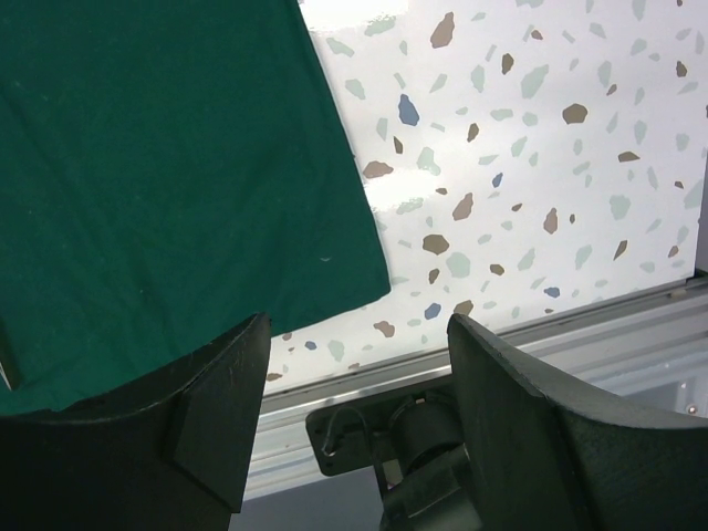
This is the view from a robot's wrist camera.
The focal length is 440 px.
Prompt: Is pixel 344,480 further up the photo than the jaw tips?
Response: no

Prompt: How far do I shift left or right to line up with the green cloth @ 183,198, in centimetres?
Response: 12.0 to the left

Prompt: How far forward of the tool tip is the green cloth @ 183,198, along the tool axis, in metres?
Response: 0.143

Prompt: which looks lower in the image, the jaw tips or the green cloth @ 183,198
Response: the jaw tips

